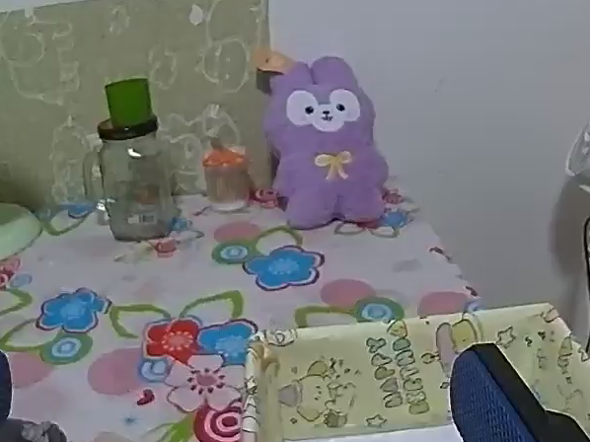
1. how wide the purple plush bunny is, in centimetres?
11.9 cm
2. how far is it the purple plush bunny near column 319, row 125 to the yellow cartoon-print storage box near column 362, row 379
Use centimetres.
40.7 cm
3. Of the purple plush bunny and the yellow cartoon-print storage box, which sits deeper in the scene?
the purple plush bunny
